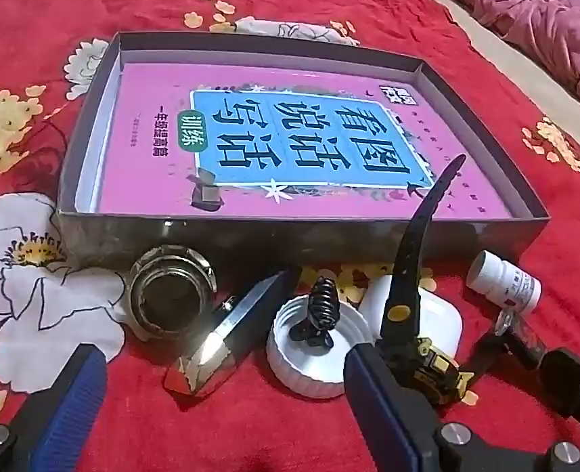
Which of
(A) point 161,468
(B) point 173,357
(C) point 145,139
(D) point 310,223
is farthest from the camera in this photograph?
(C) point 145,139

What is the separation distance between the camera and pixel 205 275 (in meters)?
0.18

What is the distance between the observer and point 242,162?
262 mm

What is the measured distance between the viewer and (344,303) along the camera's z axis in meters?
0.21

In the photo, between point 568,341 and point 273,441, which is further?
point 568,341

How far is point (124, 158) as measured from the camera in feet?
0.79

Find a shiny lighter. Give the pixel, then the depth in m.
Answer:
(233,337), 0.173 m

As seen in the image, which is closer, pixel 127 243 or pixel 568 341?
pixel 127 243

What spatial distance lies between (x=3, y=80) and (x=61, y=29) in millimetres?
117

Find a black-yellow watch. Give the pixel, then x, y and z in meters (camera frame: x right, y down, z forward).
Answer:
(409, 310), at (0.053, 0.032, 0.176)

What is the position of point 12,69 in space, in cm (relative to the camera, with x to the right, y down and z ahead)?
(-23.9, -15.1, 28.5)

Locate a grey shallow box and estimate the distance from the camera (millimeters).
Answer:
(300, 235), 205 millimeters

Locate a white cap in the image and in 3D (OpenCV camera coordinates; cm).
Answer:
[310,372], at (1.0, 5.8, 17.3)

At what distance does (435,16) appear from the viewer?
62.5 centimetres

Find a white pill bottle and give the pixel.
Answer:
(503, 282)

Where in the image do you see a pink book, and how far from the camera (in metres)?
(300, 147), 0.283 metres

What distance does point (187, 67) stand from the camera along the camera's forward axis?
336 mm

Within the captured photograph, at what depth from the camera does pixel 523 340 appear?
0.644 feet

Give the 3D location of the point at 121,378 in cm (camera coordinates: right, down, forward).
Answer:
(-7.0, 6.0, 15.7)

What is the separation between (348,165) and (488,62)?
44.2 centimetres

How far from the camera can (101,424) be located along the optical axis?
141mm

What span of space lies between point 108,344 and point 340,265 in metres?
0.13

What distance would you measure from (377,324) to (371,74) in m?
0.28
